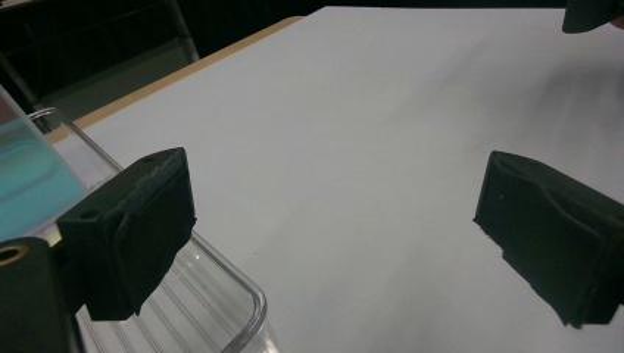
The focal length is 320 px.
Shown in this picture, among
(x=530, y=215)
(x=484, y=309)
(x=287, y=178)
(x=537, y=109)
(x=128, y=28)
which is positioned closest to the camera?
(x=530, y=215)

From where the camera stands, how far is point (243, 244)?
205 mm

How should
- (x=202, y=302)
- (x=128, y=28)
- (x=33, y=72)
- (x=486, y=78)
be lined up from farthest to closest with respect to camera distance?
1. (x=128, y=28)
2. (x=33, y=72)
3. (x=486, y=78)
4. (x=202, y=302)

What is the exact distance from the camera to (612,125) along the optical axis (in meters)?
0.242

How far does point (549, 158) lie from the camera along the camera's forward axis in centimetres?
22.5

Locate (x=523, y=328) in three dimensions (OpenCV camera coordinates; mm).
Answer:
(96, 69, 143)

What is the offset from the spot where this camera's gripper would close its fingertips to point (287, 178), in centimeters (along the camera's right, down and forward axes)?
(-2.9, -0.1, 13.8)

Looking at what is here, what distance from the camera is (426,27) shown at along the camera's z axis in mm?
459

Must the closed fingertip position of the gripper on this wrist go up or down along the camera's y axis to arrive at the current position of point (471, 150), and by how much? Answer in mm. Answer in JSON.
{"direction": "up", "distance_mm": 22}

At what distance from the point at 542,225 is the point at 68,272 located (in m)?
0.099

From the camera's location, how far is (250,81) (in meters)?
0.407

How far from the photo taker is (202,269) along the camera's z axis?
0.638ft

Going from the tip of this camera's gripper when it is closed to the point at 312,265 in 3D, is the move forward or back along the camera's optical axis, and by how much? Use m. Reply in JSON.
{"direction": "forward", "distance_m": 0.074}

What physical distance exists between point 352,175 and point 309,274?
0.088 meters

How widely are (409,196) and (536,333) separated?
0.327ft

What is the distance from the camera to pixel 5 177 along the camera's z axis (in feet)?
0.731

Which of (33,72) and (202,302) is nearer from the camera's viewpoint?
(202,302)

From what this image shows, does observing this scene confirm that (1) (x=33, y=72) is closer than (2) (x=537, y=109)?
No

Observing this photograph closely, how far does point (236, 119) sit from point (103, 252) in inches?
11.29

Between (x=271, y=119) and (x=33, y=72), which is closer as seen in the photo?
(x=271, y=119)

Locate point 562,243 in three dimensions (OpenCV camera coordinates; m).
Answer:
(0.053, 0.014, 0.067)

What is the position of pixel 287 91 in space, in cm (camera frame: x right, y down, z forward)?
(-2.8, -9.8, 36.6)

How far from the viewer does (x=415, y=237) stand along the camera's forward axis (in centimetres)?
19.0

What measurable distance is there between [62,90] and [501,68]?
5.691 feet

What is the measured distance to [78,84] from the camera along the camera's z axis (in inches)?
57.67

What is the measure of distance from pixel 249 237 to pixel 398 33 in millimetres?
390

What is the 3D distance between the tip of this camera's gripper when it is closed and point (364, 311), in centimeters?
8.3
